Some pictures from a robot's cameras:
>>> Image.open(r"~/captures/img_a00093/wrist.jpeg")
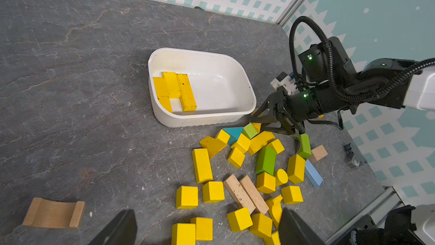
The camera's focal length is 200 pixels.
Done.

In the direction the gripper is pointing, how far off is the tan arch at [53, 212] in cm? Roughly 11.5 centimetres
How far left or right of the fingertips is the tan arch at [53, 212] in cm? 20.3 centimetres to the left
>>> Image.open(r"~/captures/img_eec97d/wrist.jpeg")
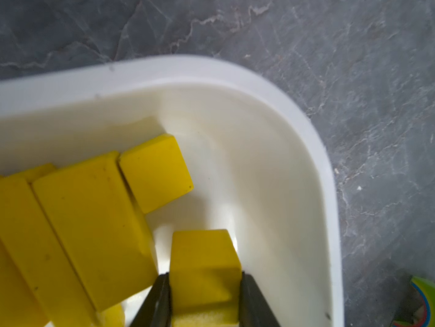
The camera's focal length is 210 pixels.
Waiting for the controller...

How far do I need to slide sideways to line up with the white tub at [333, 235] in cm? 4.4 centimetres to the right
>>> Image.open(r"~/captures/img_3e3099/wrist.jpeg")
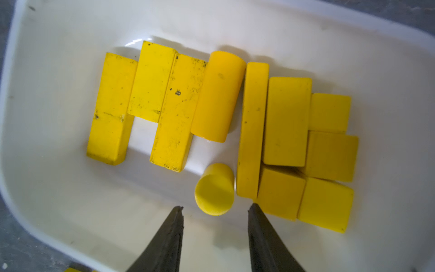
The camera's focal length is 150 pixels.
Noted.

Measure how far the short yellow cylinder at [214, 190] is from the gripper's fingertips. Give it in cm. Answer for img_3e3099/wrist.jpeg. Roughly 2.0 centimetres
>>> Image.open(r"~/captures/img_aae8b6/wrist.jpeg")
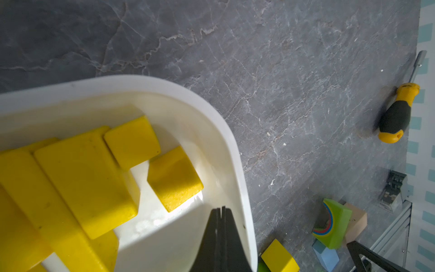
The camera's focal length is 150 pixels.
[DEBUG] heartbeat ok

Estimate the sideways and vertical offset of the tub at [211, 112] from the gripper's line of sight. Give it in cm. 0.4 centimetres to the left; 6.3 centimetres up
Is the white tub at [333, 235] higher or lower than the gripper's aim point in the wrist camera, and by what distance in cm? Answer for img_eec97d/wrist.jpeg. 3.8 centimetres up
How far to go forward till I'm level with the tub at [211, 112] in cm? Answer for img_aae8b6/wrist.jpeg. Roughly 0.7 centimetres
